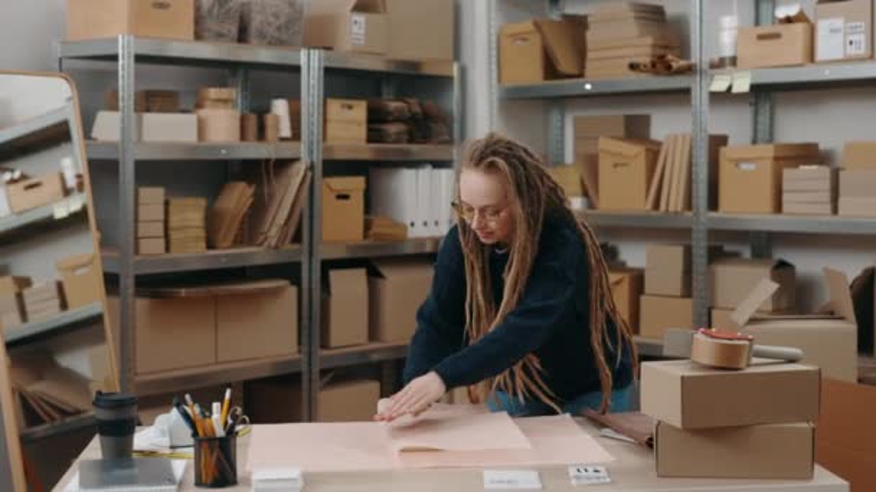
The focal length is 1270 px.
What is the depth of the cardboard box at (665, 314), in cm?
489.8
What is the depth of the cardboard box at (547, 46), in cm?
529.7
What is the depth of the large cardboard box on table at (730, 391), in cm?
240.8
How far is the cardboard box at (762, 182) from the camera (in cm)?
457.4
